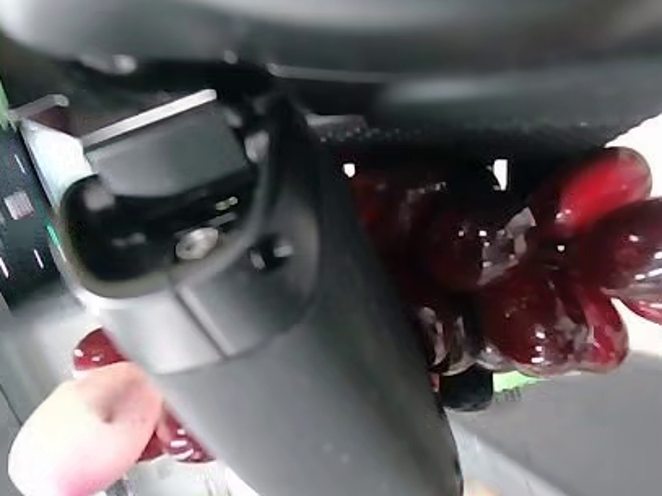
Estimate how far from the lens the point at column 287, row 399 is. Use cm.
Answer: About 5.9 cm
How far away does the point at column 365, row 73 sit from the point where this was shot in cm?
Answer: About 5.3 cm
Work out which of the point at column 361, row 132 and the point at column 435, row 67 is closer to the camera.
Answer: The point at column 435, row 67
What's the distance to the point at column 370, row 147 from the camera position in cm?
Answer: About 8.5 cm
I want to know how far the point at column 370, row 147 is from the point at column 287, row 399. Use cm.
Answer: About 4.5 cm
